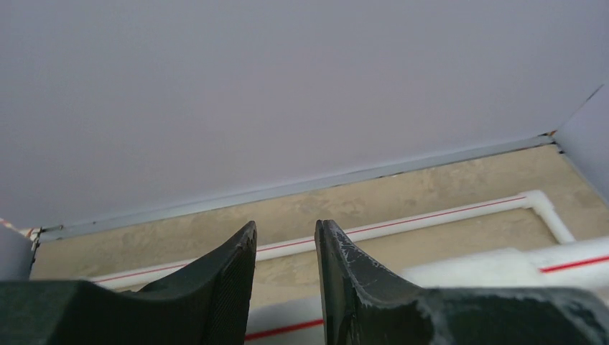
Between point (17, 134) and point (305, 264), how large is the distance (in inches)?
17.86

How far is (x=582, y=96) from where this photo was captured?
0.660m

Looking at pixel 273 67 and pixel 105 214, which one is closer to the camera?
pixel 273 67

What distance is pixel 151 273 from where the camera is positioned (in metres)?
0.523

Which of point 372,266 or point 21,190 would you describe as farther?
point 21,190

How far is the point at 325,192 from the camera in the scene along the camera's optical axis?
0.633 metres

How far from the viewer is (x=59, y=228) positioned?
576mm

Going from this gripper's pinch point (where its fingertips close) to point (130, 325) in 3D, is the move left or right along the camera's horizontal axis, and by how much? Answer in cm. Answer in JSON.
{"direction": "left", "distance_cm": 1.8}

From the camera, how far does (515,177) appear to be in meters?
0.670

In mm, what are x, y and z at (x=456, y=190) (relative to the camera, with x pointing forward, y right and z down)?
(645, 309, 32)

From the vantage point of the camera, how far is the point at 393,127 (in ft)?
1.878

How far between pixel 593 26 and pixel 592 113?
26.6cm

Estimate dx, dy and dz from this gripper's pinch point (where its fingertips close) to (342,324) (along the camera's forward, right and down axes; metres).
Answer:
(-0.064, 0.017, 0.016)

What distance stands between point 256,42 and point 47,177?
1.289 ft

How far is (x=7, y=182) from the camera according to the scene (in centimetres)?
46.2

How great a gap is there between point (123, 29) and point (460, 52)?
1.502 ft

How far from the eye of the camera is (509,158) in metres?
0.700

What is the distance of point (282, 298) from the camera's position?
51.2 centimetres

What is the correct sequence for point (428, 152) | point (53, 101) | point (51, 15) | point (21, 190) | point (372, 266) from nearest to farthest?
point (372, 266)
point (51, 15)
point (53, 101)
point (21, 190)
point (428, 152)

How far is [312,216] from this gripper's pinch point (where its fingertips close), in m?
0.457

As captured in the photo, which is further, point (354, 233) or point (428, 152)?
point (428, 152)

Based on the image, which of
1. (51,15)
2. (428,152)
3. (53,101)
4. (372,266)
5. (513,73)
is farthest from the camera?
(428,152)

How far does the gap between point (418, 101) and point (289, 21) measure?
27.9 centimetres

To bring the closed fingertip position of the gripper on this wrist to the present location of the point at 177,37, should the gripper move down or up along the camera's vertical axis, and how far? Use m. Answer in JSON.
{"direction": "up", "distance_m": 0.180}

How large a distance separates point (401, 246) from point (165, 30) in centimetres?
49.7

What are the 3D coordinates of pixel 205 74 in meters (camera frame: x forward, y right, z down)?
(0.390, -0.132, -0.128)

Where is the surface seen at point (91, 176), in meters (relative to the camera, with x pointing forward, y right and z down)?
(0.490, -0.349, 0.001)
